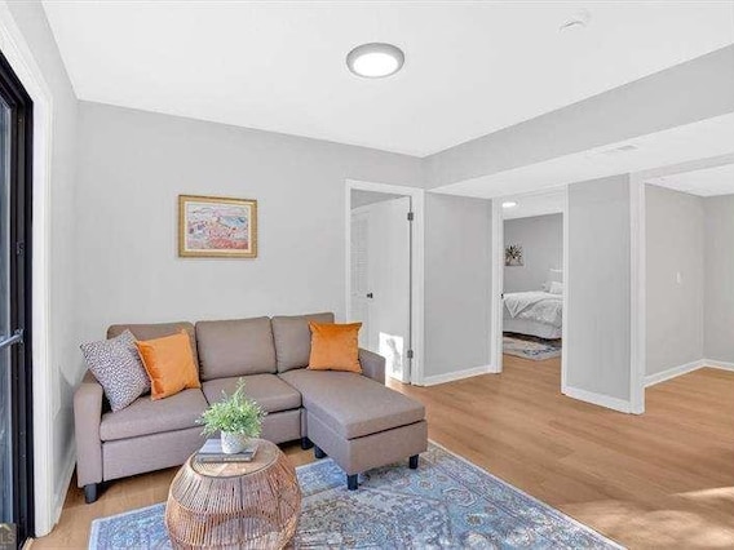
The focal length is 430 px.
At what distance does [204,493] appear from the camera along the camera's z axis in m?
1.65

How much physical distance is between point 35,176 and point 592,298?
14.0 ft

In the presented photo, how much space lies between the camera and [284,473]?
5.99 ft

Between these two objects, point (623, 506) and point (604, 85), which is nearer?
point (623, 506)

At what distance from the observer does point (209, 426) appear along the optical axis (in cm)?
182

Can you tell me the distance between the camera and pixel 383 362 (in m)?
3.31

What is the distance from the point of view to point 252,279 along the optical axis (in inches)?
139

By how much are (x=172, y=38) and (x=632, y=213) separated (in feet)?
12.1

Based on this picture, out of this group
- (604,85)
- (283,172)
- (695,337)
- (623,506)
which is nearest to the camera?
(623,506)

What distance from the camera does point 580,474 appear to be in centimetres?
262

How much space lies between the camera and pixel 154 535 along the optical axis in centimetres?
196

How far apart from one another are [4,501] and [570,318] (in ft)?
14.3

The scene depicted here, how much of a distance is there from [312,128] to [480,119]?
1349 millimetres

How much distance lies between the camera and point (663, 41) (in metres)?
2.26

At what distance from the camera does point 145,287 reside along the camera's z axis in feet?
10.1

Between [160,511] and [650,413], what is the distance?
150 inches

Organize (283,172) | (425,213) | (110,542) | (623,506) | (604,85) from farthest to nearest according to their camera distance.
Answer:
(425,213) > (283,172) > (604,85) > (623,506) > (110,542)

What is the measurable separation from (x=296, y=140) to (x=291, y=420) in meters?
2.34

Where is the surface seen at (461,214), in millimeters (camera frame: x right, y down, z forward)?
(1039, -663, 4757)

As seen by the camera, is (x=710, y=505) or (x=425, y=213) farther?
(x=425, y=213)

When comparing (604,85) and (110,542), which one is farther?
(604,85)

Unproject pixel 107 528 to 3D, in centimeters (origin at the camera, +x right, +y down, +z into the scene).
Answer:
(-124, 121, 199)

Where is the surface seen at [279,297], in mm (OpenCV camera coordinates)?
(-754, 194, 3646)
